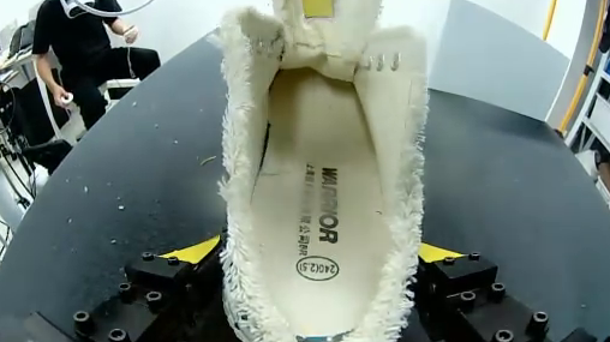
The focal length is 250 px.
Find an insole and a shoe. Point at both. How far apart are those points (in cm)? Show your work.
Insole: pixel (316, 202), depth ≈ 12.2 cm
Shoe: pixel (348, 184), depth ≈ 13.0 cm
Gap across the image ≈ 1.9 cm
Depth gap = 13.0 - 12.2 = 0.8 cm
Total distance = √(gap across the image² + depth gap²) = √(1.9² + 0.8²) = 2.1 cm
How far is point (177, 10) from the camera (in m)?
1.28
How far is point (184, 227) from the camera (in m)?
0.13
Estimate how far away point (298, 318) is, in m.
0.07
